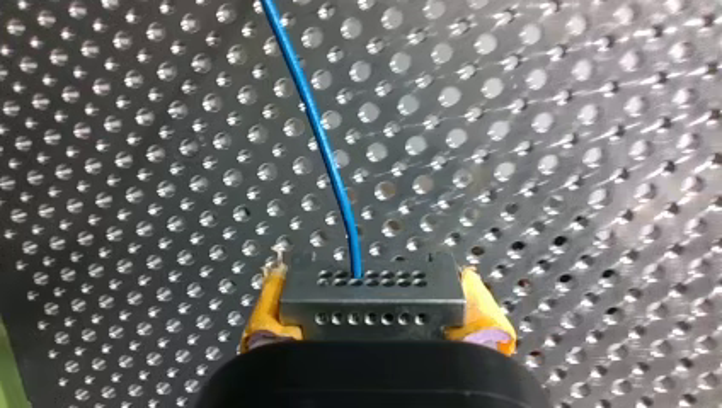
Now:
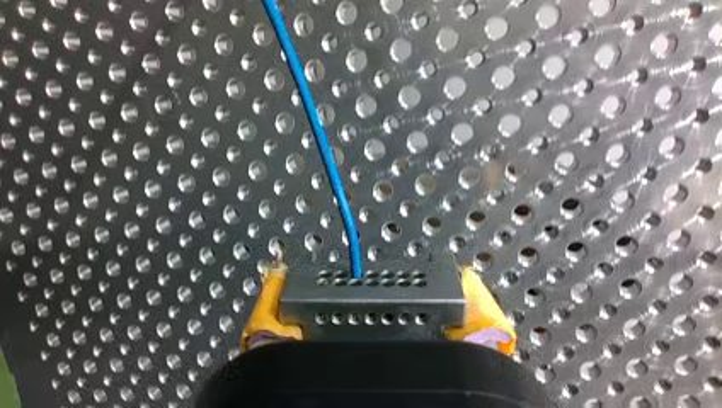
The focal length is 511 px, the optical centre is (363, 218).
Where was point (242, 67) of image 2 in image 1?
[254, 76]
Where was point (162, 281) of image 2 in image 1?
[174, 278]
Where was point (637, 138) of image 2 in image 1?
[612, 142]
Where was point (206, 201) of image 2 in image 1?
[218, 201]
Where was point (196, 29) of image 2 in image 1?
[212, 41]
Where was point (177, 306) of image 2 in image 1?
[188, 302]
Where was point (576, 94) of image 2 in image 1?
[557, 103]
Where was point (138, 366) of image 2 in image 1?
[148, 361]
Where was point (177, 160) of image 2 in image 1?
[190, 162]
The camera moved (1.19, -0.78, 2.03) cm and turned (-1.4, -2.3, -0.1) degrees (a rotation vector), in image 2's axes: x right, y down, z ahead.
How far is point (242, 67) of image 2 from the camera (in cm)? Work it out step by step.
In image 1: (254, 76)
Lens distortion: small
With the camera's turn undone = (254, 76) rotated by (1.4, 2.3, 0.1) degrees = (275, 63)
Parallax in x = 275 − 242 = 33 px
Pixels from centre = 275 − 363 = -88 px
Depth = (focal length × move right − pixels from centre × move ahead) ÷ parallax = (511 × 1.19 − (-88) × 2.03) ÷ 33 = (608.09 − (-178.64)) ÷ 33 = 786.73 ÷ 33 = 23.8 cm
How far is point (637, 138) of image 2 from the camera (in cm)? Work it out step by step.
In image 1: (612, 142)
Lens distortion: small
With the camera's turn undone = (612, 142) rotated by (1.4, 2.3, 0.1) degrees = (639, 128)
Parallax in y = 128 − 138 = -10 px
Pixels from centre = 128 − 218 = -90 px
Depth = (focal length × move down − pixels from centre × move ahead) ÷ parallax = (511 × (-0.78) − (-90) × 2.03) ÷ (-10) = (-398.58 − (-182.7)) ÷ (-10) = -215.88 ÷ (-10) = 21.6 cm
